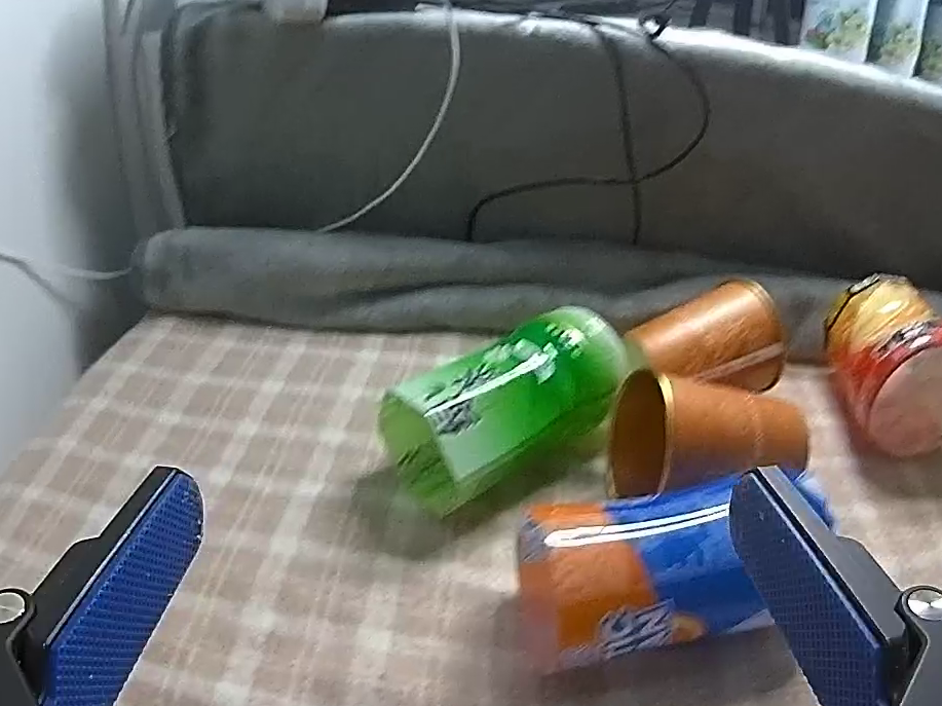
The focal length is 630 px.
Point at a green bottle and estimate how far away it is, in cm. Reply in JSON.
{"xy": [464, 423], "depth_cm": 25.5}
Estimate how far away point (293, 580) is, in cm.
23.4
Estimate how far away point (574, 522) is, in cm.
19.8
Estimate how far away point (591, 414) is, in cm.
29.5
